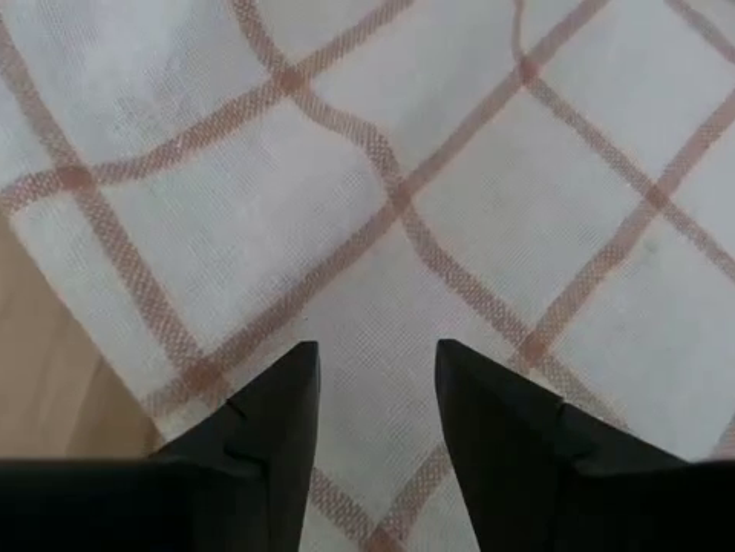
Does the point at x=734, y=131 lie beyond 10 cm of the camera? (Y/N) Y.
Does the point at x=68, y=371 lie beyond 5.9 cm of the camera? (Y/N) Y.
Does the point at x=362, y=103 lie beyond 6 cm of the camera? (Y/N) Y.
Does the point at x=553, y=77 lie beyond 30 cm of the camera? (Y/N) N.
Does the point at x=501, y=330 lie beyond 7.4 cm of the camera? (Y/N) Y.
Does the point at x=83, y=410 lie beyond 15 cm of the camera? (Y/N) N.
